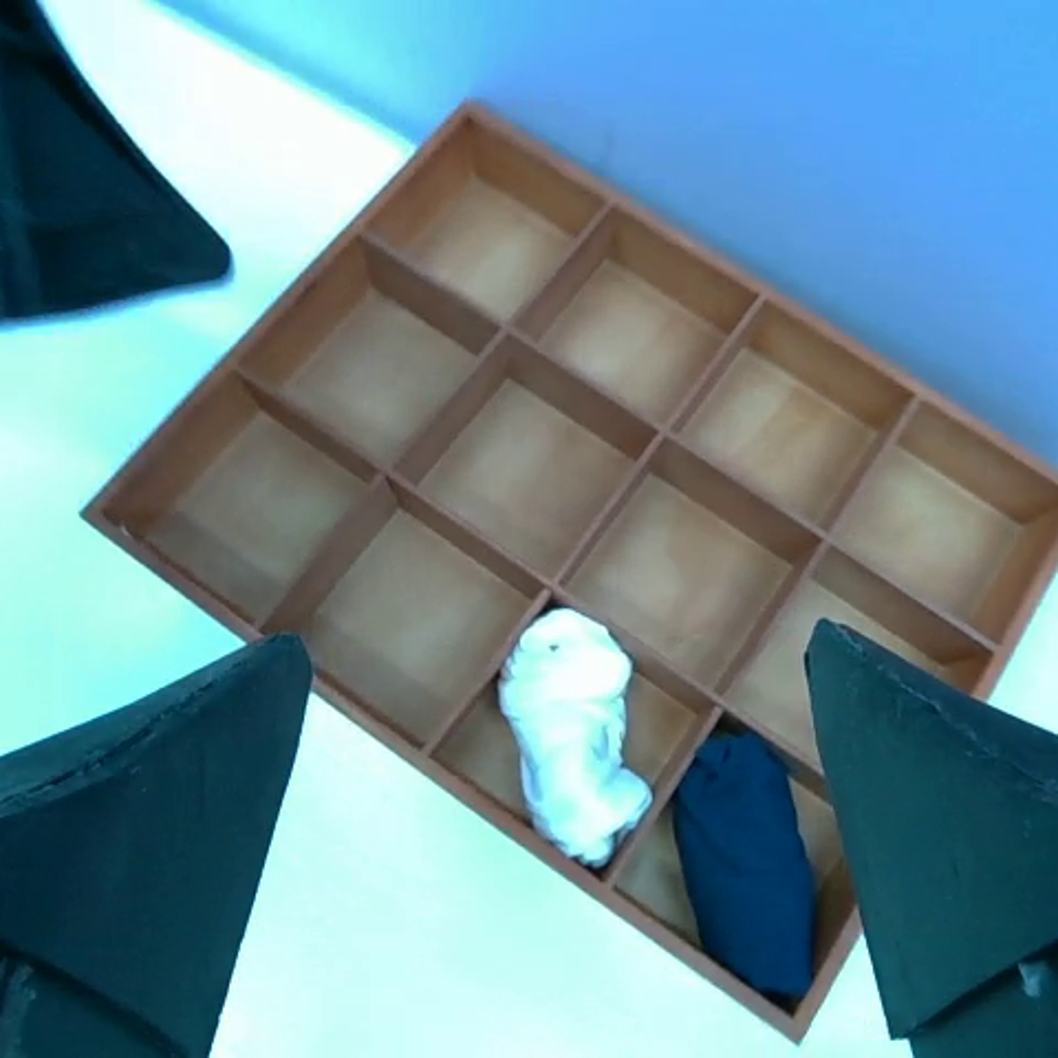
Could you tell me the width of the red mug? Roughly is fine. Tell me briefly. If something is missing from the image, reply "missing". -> missing
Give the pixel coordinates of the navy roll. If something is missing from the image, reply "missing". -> (x=748, y=862)
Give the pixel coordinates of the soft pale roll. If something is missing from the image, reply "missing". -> (x=571, y=739)
